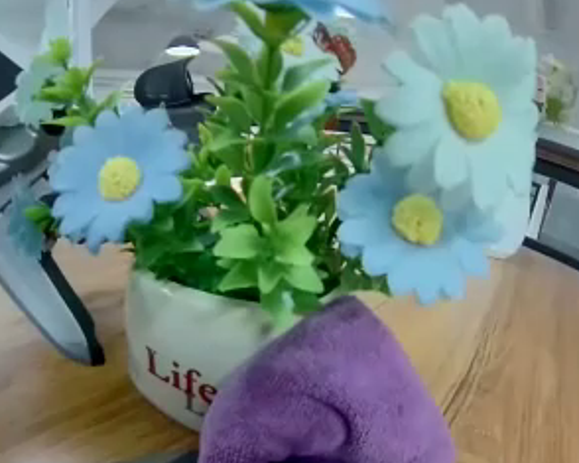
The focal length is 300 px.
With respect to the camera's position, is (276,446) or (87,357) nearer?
(276,446)

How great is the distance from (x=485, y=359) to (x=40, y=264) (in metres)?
0.308

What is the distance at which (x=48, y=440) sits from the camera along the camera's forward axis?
94mm

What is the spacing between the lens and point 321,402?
87 millimetres

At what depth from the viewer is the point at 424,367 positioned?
19.4 cm

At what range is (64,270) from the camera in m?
0.261

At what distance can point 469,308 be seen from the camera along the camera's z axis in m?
0.288

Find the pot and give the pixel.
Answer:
(172, 367)

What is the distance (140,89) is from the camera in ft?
3.679

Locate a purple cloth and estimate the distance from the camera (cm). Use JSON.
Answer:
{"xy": [292, 434], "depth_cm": 8.2}

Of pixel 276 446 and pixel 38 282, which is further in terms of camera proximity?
pixel 38 282

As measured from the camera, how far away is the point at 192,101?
1.004m

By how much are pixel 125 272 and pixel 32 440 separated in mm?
194

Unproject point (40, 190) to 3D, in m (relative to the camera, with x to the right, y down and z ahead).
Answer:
(-0.127, -0.029, 0.125)

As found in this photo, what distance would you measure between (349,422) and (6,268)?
0.162m

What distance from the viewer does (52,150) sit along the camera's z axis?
0.133m

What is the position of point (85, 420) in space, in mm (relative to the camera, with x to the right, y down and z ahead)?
(-107, 96, 111)

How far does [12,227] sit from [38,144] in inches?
1.91

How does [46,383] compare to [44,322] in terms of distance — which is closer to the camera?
[44,322]
